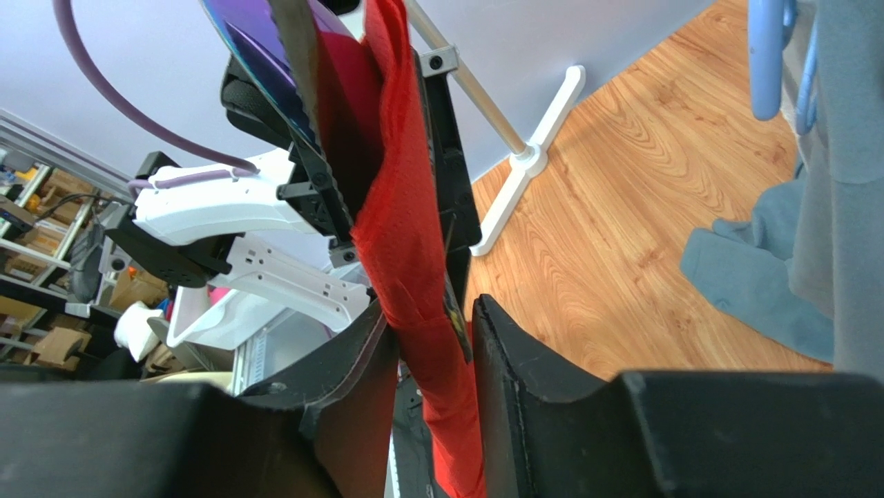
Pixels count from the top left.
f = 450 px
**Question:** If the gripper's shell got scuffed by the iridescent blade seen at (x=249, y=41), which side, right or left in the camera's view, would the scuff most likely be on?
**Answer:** left

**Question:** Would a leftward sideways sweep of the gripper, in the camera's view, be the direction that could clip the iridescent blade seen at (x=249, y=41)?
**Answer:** yes

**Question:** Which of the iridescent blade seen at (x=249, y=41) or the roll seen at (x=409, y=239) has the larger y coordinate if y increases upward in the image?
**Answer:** the iridescent blade

